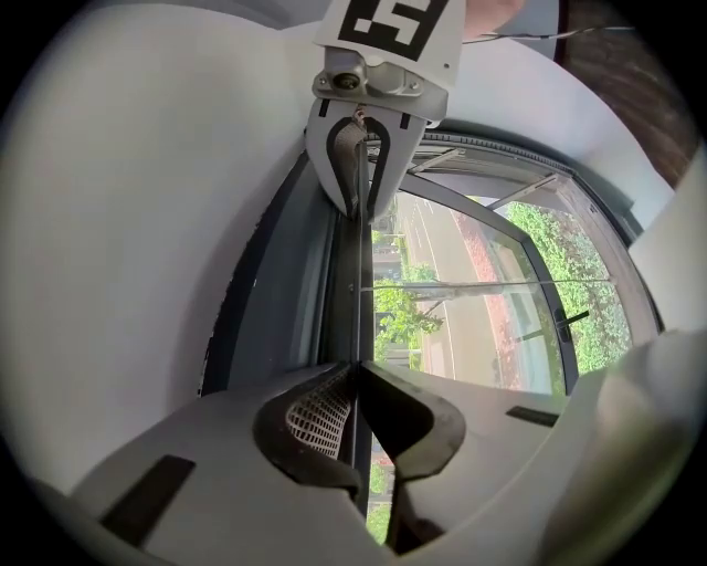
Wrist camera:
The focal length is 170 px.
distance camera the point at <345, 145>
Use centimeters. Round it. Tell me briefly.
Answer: Along the camera's viewing axis, the point at <345, 145> is 12 centimeters out.
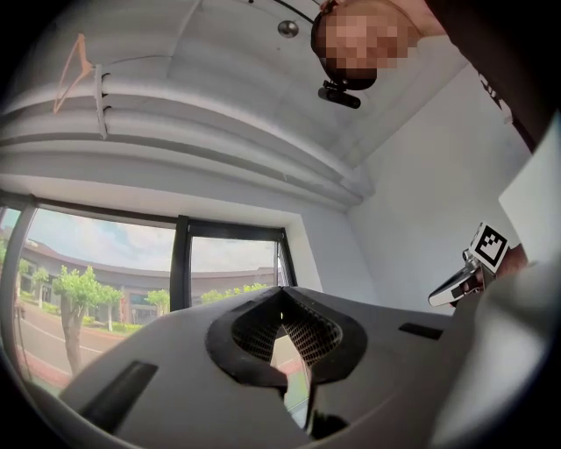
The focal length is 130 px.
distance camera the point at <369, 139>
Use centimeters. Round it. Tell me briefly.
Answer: Along the camera's viewing axis, the point at <369, 139> is 159 centimeters out.
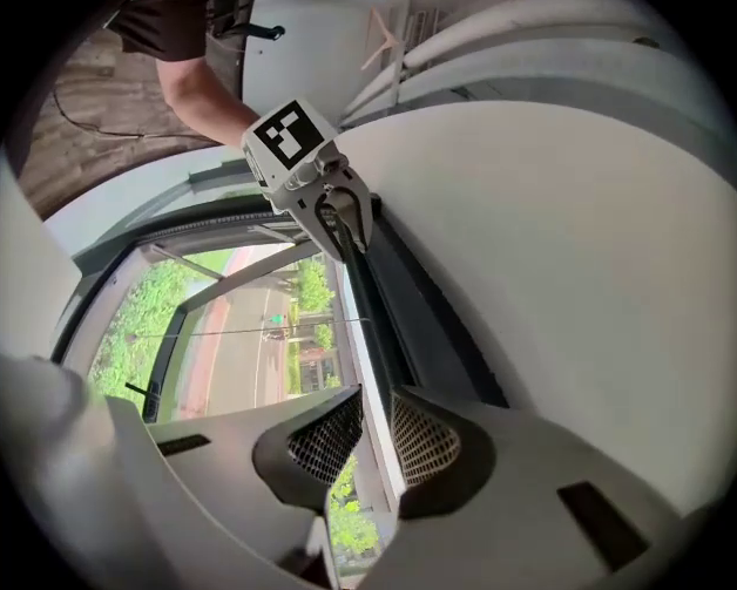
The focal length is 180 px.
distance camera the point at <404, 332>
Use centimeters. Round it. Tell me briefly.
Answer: Along the camera's viewing axis, the point at <404, 332> is 20 centimeters out.
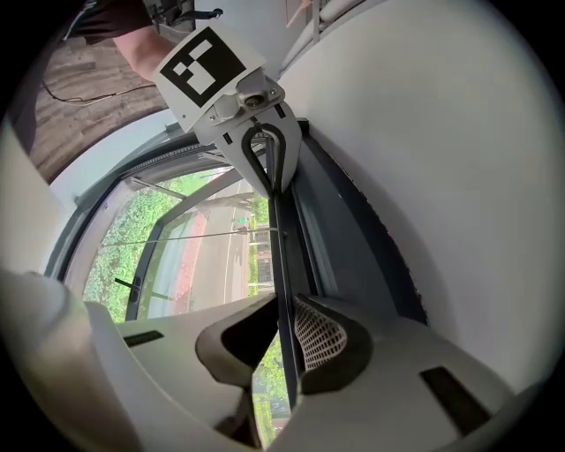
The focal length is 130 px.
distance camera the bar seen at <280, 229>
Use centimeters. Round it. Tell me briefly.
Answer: Along the camera's viewing axis, the bar seen at <280, 229> is 14 centimeters out.
